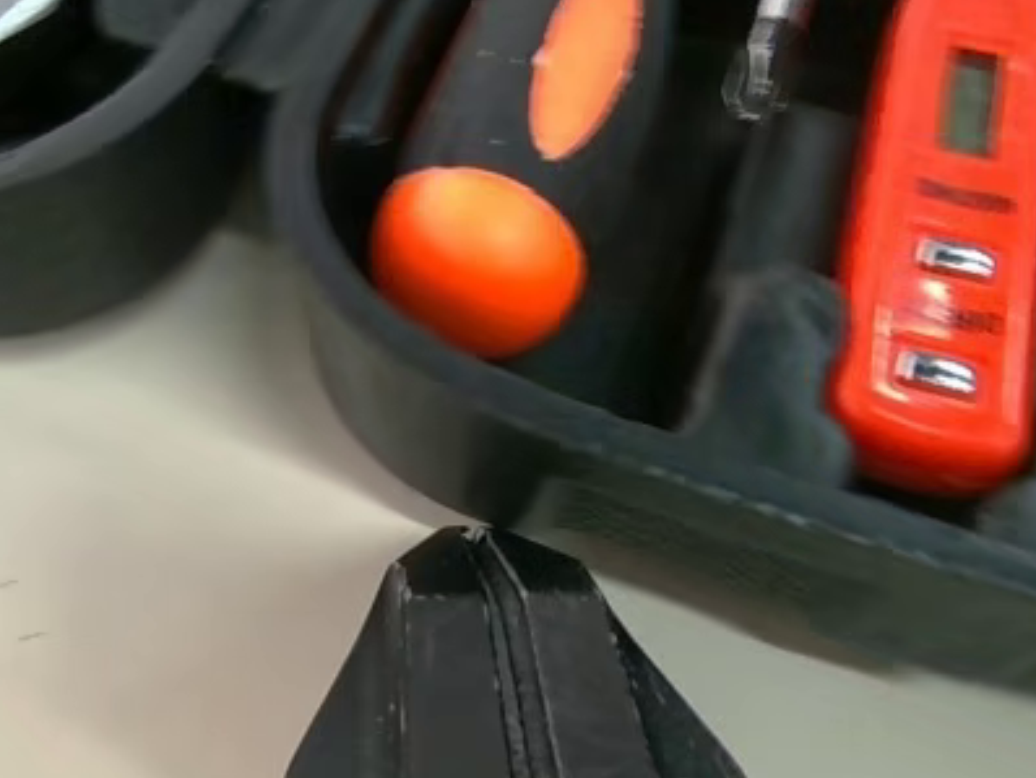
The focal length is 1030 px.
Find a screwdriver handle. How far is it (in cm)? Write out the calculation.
Location: (545, 102)
Endpoints: (448, 56), (645, 143)
Apparent size = √((645 − 448)² + (143 − 56)²) = 215 px
Real size ≈ 2.2 cm
Depth = focal length × real size ÷ apparent size = 1030 × 2.2 ÷ 215 = 10.5 cm
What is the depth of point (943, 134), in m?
0.099
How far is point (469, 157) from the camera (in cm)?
9.3
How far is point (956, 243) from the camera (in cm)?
9.3
